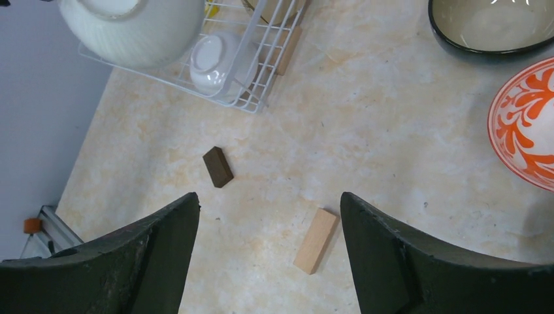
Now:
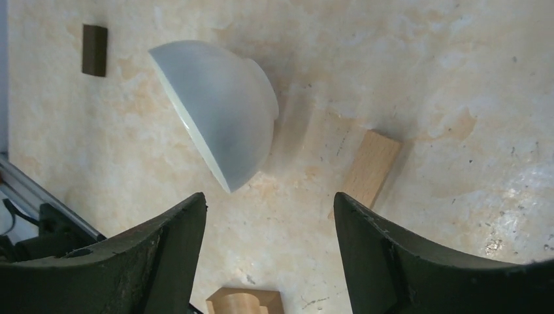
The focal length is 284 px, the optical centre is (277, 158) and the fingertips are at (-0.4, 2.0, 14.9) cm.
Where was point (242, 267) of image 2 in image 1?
[230, 305]
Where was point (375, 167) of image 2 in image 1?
[322, 231]
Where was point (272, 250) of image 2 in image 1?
[253, 290]
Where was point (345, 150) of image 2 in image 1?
[307, 219]
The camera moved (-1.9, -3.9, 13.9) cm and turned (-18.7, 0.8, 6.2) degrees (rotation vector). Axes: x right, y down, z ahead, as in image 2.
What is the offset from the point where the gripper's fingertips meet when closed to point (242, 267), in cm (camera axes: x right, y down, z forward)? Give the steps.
Same point in image 1: (230, 305)
Lens distortion: small
With the camera's turn undone = (230, 305) rotated by (18.7, -0.8, -6.2) degrees = (241, 205)
Disparity in y = 205 − 267 = -62 px
Pixels from centre = 205 − 158 = 47 px
Depth = (focal length × move down − pixels from centre × move ahead) / disparity = (284 × (-3.9) − 47 × 13.9) / (-62) = (-1107.6 − 653.3) / (-62) = -1760.9 / (-62) = 28.4 cm
Right of the camera = (x − centre x) × depth / focal length = (242 − 277) × 28.4 / 284 = -3.5 cm
Down from the camera = (y − centre y) × depth / focal length = (267 − 158) × 28.4 / 284 = 10.9 cm
Offset = (right, down, depth) − fingertips = (-3.5, 10.9, 28.4) − (-0.4, 2.0, 14.9) = (-3.1, 8.9, 13.5) cm
Would closing now pinch that exact spot? no
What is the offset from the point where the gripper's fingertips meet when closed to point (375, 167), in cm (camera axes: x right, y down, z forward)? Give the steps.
Same point in image 1: (322, 231)
Lens distortion: small
With the camera's turn undone = (322, 231) rotated by (18.7, -0.8, -6.2) degrees = (319, 132)
Disparity in x = 319 − 375 = -56 px
Pixels from centre = 319 − 277 = 42 px
Depth = (focal length × move right − pixels from centre × move ahead) / disparity = (284 × (-1.9) − 42 × 13.9) / (-56) = (-539.6 − 583.8) / (-56) = -1123.4 / (-56) = 20.1 cm
Right of the camera = (x − centre x) × depth / focal length = (375 − 277) × 20.1 / 284 = 6.9 cm
Down from the camera = (y − centre y) × depth / focal length = (167 − 158) × 20.1 / 284 = 0.6 cm
Offset = (right, down, depth) − fingertips = (6.9, 0.6, 20.1) − (-0.4, 2.0, 14.9) = (7.3, -1.4, 5.2) cm
Would closing now pinch that exact spot? no
